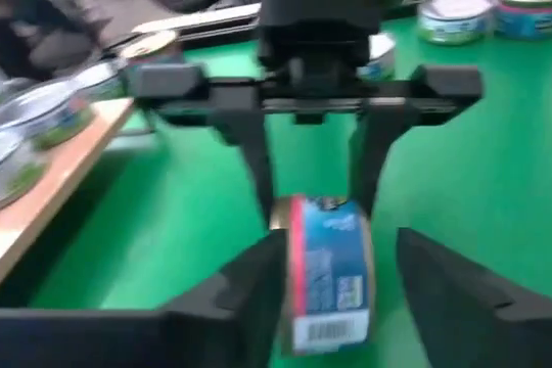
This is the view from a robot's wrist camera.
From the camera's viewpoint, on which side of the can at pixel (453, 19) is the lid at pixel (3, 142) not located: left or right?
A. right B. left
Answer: A
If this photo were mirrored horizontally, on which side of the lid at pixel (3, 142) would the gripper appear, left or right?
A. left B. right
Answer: A
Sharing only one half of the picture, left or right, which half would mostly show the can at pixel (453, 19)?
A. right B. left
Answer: A
